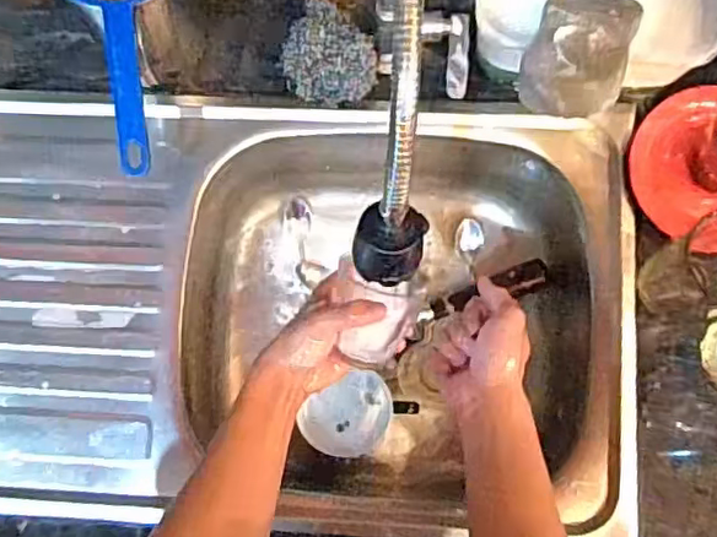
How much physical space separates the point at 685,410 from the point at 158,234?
19.60 inches

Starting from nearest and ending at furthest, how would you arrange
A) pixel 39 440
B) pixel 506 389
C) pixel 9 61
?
pixel 506 389
pixel 39 440
pixel 9 61

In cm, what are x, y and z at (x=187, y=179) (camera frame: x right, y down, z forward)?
(-16.6, -8.4, 67.4)

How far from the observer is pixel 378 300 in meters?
0.53

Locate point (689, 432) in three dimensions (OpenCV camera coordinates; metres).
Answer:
(0.287, 0.145, 0.624)

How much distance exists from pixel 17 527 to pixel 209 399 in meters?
0.21

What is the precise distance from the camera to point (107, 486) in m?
0.60

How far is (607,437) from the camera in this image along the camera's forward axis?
2.017ft

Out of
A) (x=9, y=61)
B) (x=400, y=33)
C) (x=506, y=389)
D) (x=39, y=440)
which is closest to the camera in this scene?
(x=400, y=33)

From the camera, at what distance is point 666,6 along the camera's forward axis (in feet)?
2.16

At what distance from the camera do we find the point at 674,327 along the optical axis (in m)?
0.64

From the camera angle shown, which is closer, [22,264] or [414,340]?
[22,264]

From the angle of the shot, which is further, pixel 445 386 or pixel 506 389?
pixel 445 386

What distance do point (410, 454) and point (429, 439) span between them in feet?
0.08

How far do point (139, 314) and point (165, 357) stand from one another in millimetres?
49

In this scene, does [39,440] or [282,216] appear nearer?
[39,440]

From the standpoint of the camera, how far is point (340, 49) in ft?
2.14

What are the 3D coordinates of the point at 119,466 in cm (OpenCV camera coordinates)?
(-21.4, 17.8, 60.4)

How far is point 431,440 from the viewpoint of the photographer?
0.73 metres

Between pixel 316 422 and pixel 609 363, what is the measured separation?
10.90 inches

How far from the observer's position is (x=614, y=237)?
0.65 m

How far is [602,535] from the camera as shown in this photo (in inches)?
23.26

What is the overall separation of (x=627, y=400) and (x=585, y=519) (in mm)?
109
